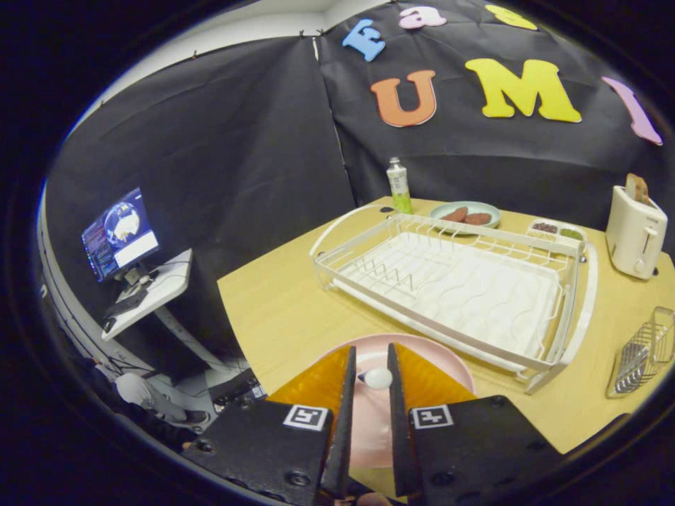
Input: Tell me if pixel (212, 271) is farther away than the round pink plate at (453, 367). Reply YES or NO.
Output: YES
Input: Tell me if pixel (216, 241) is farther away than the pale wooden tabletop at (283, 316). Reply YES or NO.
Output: YES
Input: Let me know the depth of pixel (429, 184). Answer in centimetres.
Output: 78 centimetres
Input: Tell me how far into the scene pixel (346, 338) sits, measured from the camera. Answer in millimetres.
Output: 285 millimetres
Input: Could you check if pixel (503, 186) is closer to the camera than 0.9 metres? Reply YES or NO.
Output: YES
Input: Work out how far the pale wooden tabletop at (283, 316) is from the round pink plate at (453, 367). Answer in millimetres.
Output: 275 millimetres
